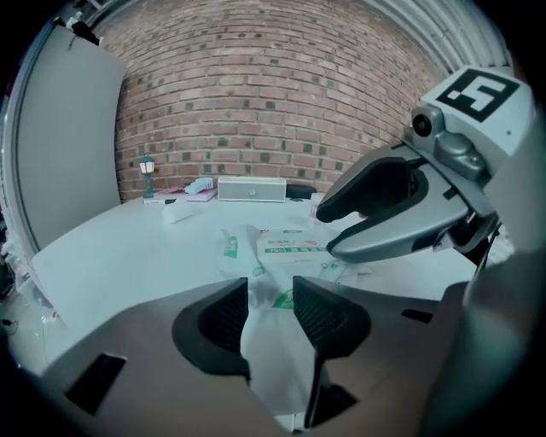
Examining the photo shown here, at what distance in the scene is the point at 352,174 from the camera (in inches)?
4.40

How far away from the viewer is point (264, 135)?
1.637 ft

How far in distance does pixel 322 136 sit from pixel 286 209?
41.4 cm

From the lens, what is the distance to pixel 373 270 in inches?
6.47

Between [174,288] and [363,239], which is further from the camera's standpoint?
[174,288]

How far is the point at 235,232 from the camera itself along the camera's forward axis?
0.167 m

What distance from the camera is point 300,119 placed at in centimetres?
48.4

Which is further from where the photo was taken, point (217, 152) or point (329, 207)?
point (217, 152)

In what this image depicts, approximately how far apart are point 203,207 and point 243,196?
14.3 cm

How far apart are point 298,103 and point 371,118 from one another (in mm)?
426

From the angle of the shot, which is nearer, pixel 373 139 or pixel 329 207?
pixel 329 207

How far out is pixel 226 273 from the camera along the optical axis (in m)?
0.122

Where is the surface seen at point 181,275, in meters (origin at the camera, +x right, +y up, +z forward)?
(-0.118, -0.076, 0.139)

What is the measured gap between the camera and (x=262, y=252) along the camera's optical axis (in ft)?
0.452

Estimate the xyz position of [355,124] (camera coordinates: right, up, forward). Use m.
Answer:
(0.421, 0.472, 0.503)

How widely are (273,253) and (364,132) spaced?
0.788m

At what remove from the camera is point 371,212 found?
117 millimetres

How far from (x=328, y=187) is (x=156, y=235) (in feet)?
2.270

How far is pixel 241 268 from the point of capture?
0.410 ft

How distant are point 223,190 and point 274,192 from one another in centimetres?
18.2

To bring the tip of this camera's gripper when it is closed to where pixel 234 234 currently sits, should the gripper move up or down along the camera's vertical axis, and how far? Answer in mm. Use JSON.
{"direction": "up", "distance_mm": 31}

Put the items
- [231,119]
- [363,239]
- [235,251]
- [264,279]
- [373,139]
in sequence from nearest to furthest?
1. [363,239]
2. [264,279]
3. [235,251]
4. [231,119]
5. [373,139]

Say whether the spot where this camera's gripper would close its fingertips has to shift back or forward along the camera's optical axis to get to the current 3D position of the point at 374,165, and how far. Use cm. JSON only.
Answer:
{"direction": "back", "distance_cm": 1.8}

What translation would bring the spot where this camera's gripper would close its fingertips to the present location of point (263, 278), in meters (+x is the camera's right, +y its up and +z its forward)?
(-0.017, -0.005, 0.004)

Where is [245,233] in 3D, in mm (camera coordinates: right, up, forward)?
(-35, -21, 162)

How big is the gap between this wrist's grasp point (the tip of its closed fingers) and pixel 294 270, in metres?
0.017

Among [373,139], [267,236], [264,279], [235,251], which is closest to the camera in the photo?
[264,279]
